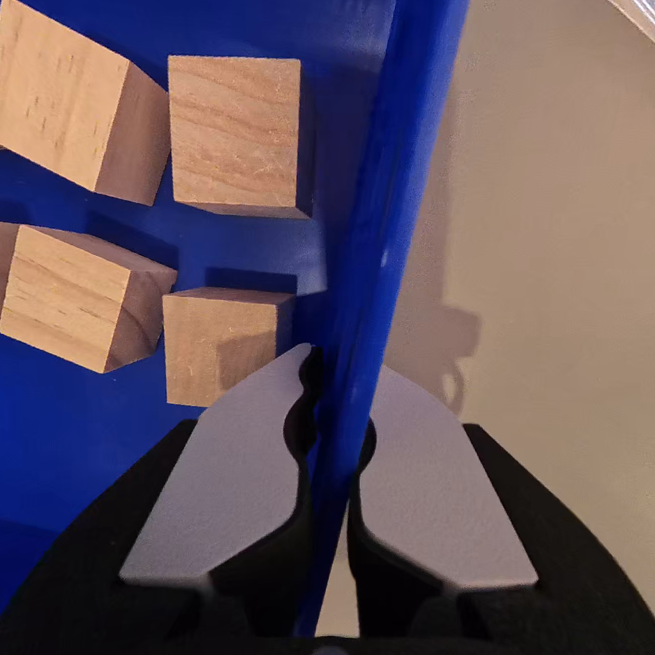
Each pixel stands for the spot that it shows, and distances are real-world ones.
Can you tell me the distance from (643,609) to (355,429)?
5.4 centimetres

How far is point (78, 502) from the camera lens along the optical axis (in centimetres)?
19.8

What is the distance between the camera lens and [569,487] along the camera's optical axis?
179mm

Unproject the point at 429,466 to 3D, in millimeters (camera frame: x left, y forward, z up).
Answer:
(-21, 79, -28)

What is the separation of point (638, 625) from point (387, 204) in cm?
7.6

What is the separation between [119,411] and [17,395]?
4.8 centimetres

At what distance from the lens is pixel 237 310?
5.58 inches

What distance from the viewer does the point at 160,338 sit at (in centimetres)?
18.2

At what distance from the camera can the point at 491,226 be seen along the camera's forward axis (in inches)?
6.61

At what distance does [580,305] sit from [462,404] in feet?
0.201

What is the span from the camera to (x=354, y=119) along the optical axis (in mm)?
164

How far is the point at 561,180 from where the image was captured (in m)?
0.163

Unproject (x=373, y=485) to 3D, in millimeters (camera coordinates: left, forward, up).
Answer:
(-9, 75, -30)

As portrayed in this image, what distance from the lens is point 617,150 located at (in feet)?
0.525

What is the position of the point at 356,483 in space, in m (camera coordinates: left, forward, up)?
(-0.006, 0.075, -0.030)

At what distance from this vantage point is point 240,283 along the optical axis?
176 mm
